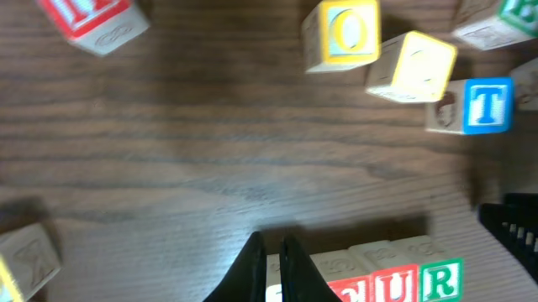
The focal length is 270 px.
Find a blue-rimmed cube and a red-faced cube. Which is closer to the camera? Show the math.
Blue-rimmed cube: at (473, 110), depth ≈ 14.9 cm
Red-faced cube: at (97, 23), depth ≈ 11.3 cm
Depths: 11.3 < 14.9
Answer: red-faced cube
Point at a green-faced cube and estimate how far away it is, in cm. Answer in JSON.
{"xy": [441, 273], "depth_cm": 16.1}
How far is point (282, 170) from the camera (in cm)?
16.7
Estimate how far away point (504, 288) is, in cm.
21.1
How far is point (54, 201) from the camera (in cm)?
14.7
